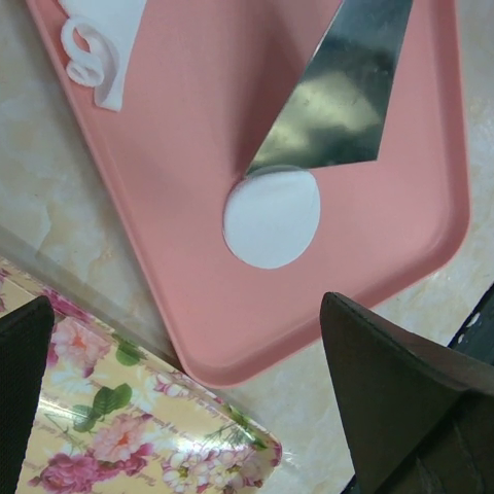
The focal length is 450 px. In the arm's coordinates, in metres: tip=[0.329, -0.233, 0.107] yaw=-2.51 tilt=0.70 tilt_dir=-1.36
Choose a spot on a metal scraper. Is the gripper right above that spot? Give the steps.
Metal scraper: pixel (338, 103)
Going straight down, the gripper lands at: (136, 248)
Offset right in the picture ~ 0.102 m
Offset up in the picture ~ 0.072 m
Picture right, in the arm's axes = (cos(yaw), sin(yaw)) = (cos(-2.51), sin(-2.51)) = (-0.807, -0.590)
Picture up, in the arm's axes = (-sin(yaw), cos(yaw)) = (0.590, -0.807)
Move = offset right * picture right + offset up * picture up = 0.102 * (-0.807, -0.590) + 0.072 * (0.590, -0.807) = (-0.040, -0.118) m
New position = tip + move = (0.329, -0.233) + (-0.040, -0.118) = (0.289, -0.351) m
Distance to move = sqrt((-0.040)**2 + (-0.118)**2) = 0.125 m
Lined up (within 0.02 m)? 0.125 >= 0.02, so no
